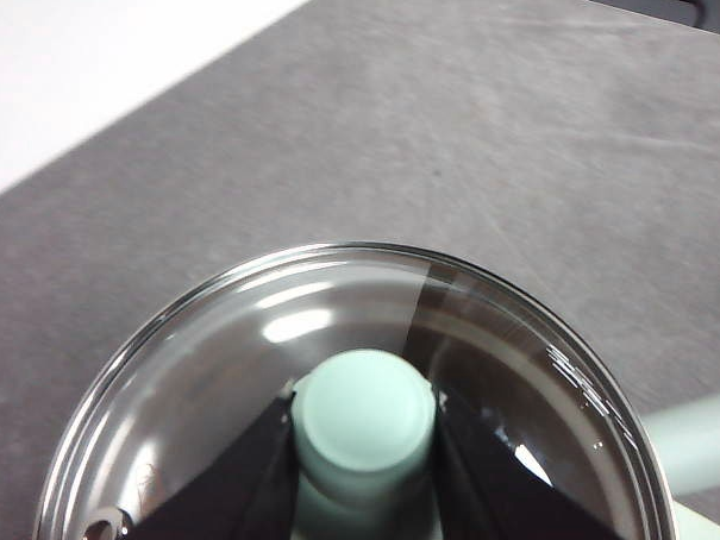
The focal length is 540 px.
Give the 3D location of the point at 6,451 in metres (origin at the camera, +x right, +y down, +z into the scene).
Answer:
(-0.198, 0.102, 0.304)

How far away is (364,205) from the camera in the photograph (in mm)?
427

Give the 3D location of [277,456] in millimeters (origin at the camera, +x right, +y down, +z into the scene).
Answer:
(-14, 33, 95)

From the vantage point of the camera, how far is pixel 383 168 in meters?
0.46

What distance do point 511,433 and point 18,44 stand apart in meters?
0.45

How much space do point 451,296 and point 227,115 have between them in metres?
0.39

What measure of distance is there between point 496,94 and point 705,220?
215 millimetres

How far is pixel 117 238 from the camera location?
1.333ft

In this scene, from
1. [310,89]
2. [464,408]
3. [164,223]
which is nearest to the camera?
[464,408]

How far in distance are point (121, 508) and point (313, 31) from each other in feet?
1.85

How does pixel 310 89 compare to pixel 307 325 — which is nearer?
pixel 307 325

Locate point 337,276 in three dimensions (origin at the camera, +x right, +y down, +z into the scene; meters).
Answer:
(-0.007, 0.002, 0.179)

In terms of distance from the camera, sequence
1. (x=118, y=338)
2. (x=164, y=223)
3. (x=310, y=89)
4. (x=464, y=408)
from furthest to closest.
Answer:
(x=310, y=89)
(x=164, y=223)
(x=118, y=338)
(x=464, y=408)

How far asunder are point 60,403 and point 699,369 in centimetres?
38.6

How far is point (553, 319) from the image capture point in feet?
0.56

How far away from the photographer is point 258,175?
1.479 ft

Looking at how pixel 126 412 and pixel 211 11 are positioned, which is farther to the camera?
pixel 211 11

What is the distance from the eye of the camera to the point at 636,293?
1.214 feet

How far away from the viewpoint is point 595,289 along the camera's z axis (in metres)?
0.37

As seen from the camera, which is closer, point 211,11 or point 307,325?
point 307,325

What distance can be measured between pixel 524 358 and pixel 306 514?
8.8 cm

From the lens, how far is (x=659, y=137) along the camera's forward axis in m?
0.47

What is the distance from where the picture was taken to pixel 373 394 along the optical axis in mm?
110
